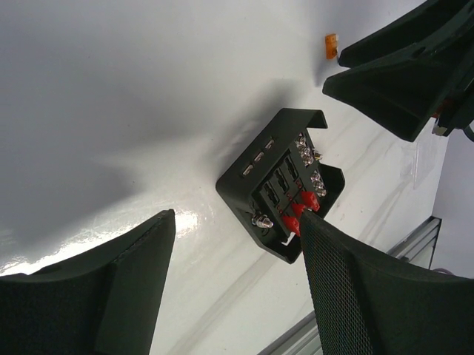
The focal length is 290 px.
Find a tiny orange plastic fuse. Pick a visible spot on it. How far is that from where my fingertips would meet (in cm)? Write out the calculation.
Where the fingertips would meet: pixel (225, 213), depth ~ 15.0 cm
Tiny orange plastic fuse: pixel (331, 38), depth ~ 23.7 cm
Forward = object depth - fingertip depth = 23.7 - 15.0 = 8.7 cm
Right of the fingertips ~ 8.3 cm
Down from the fingertips ~ -13.3 cm
Total distance = sqrt(forward**2 + right**2 + down**2) = sqrt(8.7**2 + 8.3**2 + (-13.3)**2) = 17.9 cm
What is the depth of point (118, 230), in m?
0.158
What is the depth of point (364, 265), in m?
0.078
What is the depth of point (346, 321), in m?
0.087
